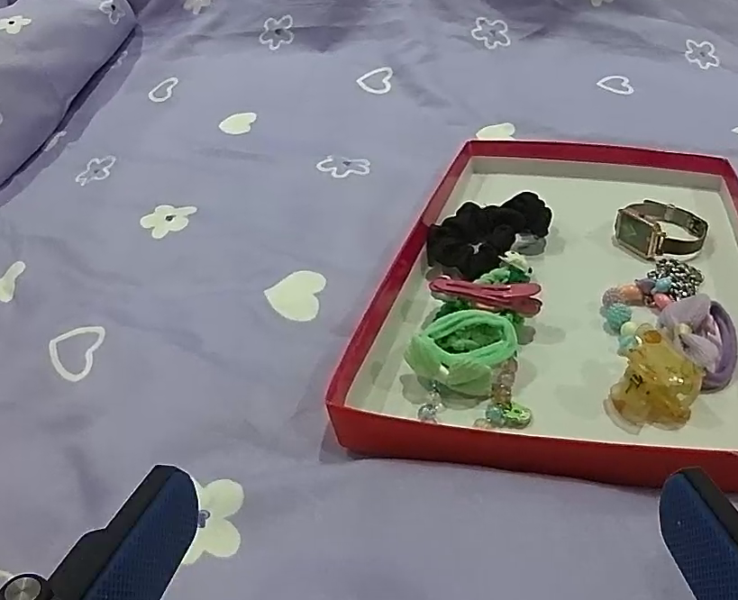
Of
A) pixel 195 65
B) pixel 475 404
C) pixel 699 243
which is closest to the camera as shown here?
pixel 475 404

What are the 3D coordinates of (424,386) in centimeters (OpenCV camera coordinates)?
(2.6, 4.1, 26.0)

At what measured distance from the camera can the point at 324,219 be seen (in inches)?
15.06

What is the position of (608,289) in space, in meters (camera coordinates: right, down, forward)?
(0.130, -0.006, 0.284)

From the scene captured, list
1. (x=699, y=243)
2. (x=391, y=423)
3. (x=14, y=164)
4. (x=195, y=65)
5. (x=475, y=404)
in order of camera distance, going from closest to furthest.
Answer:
1. (x=391, y=423)
2. (x=475, y=404)
3. (x=699, y=243)
4. (x=14, y=164)
5. (x=195, y=65)

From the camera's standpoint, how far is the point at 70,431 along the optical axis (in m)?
0.25

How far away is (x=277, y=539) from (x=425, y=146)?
0.35 metres

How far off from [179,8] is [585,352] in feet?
2.11

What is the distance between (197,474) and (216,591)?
2.23 inches

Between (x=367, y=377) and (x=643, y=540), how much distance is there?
0.478 ft

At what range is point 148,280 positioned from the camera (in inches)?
13.66

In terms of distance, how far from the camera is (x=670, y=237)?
0.33 metres

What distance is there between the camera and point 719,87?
0.47m

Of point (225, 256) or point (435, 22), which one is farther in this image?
point (435, 22)

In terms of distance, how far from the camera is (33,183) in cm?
48.4

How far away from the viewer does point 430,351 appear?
25.1cm

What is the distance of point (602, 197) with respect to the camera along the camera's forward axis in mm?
385

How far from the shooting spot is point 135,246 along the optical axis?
1.247 ft

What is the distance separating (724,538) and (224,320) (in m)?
0.28

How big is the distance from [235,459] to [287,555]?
54 mm

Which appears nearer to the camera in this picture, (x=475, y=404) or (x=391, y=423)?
(x=391, y=423)

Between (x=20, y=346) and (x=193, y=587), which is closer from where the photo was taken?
(x=193, y=587)

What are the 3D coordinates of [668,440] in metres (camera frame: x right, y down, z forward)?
(0.128, 0.061, 0.210)
